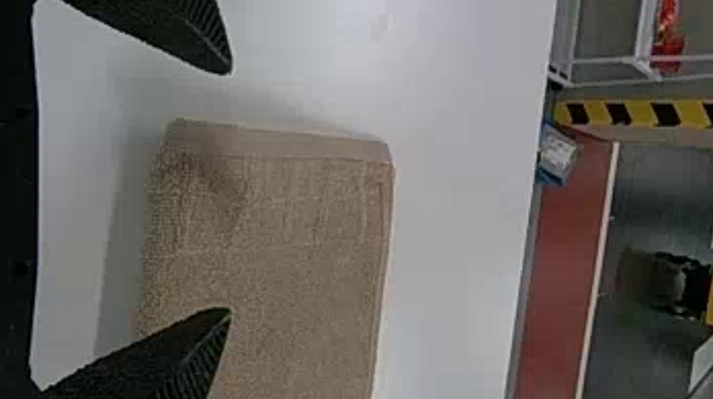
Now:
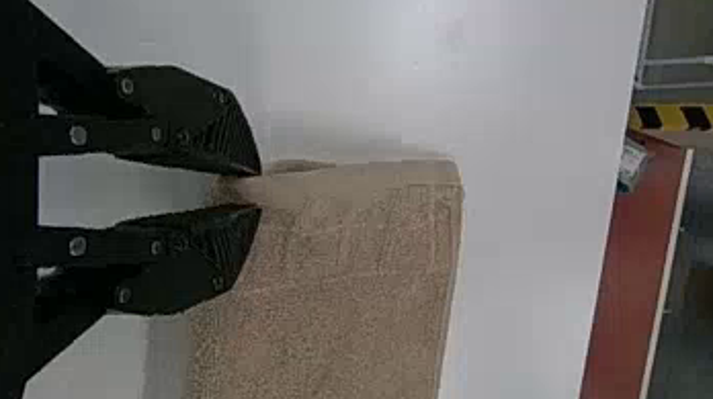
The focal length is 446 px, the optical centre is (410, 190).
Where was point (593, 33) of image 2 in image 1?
[507, 29]
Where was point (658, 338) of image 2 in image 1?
[593, 321]
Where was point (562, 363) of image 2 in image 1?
[491, 329]
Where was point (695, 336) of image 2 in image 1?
[626, 318]
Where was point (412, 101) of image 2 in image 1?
[343, 86]
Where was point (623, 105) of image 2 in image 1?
[538, 94]
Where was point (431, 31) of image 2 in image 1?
[358, 24]
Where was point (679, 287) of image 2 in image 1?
[610, 272]
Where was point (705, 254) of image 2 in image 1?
[633, 241]
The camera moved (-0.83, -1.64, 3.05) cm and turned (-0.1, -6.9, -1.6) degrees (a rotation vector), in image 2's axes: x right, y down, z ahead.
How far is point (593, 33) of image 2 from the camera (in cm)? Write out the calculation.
In image 1: (507, 29)
Lens distortion: small
Without the rotation = (507, 29) rotated by (0.1, 6.9, 1.6) degrees = (570, 26)
Shift in x = 570 − 593 = -23 px
Pixels from centre = 570 − 410 = 160 px
Depth = (focal length × move right − pixels from centre × move ahead) ÷ shift = (446 × (-0.83) − 160 × 3.05) ÷ (-23) = (-370.18 − 488) ÷ (-23) = -858.18 ÷ (-23) = 37.3 cm
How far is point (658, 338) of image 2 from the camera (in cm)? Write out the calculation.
In image 1: (593, 321)
Lens distortion: small
Without the rotation = (593, 321) rotated by (0.1, 6.9, 1.6) degrees = (655, 334)
Shift in y = 334 − 338 = -4 px, too small to triangulate
Estimated depth ≈ 281.1 cm
